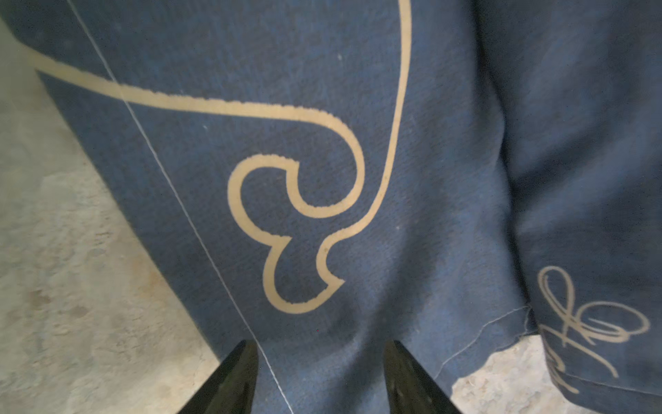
From the camera, the spot at pixel <580, 350> is more distant than the spot at pixel <380, 74> by 0.037 meters.
In this image, the depth of the spot at pixel <474, 278> is roughly 0.129 meters.
Out of the spot at pixel <424, 129> and the spot at pixel <118, 21>, the one further from the camera is the spot at pixel <424, 129>.
Of the spot at pixel <169, 323> and the spot at pixel <476, 263>, nearest the camera position is the spot at pixel <169, 323>.
The spot at pixel <580, 350> and the spot at pixel <424, 129> sit about 0.147 meters from each other.
The vector from the spot at pixel <118, 21> to the spot at pixel <476, 263> has a length of 0.177 meters.
